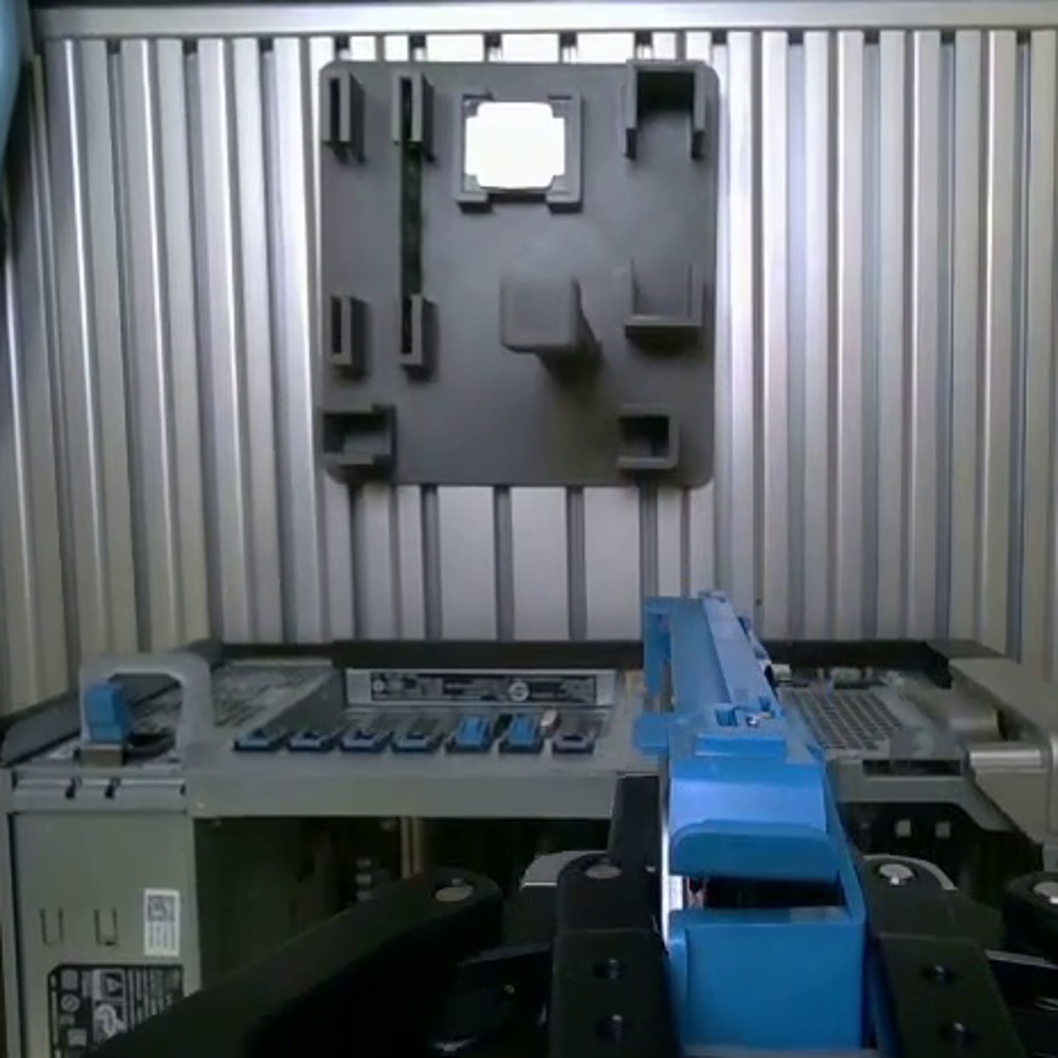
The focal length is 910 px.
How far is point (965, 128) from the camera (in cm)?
47.8
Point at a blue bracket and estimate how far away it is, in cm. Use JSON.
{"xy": [767, 977], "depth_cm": 9.8}
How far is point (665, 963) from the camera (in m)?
0.092
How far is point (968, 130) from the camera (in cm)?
47.8
